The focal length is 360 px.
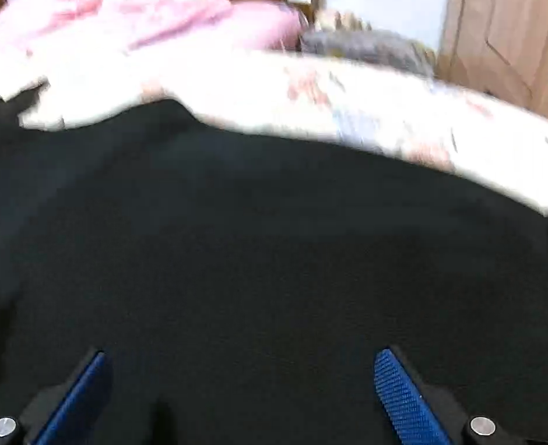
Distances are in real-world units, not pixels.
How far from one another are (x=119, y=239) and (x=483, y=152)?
325 millimetres

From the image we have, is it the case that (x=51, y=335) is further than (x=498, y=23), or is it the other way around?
(x=498, y=23)

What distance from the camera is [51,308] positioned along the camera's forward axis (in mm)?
161

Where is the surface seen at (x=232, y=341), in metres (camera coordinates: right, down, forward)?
(-0.018, 0.053, 0.154)

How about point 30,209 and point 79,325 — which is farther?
point 30,209

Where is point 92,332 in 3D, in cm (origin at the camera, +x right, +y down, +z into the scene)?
(-8.8, 5.3, 15.3)

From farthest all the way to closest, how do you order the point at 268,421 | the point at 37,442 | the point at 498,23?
the point at 498,23, the point at 268,421, the point at 37,442

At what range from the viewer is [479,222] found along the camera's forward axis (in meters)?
0.21

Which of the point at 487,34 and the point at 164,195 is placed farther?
the point at 487,34

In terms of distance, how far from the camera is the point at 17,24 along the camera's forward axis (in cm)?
113.5

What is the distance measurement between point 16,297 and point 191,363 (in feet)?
0.38

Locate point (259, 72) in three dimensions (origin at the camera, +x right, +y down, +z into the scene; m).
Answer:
(-0.015, -0.184, 0.411)

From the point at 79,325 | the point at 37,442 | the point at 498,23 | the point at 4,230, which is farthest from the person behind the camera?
the point at 498,23

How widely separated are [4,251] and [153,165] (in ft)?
0.40

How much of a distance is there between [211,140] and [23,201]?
15.2 cm

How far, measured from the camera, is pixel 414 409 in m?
0.08

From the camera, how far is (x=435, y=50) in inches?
58.30

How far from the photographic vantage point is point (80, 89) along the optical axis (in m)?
0.42

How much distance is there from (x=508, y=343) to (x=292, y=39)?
53.66 inches

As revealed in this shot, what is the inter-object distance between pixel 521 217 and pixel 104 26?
124.4 cm

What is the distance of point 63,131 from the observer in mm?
289

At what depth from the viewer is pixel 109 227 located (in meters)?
0.20

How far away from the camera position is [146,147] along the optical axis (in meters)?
0.26
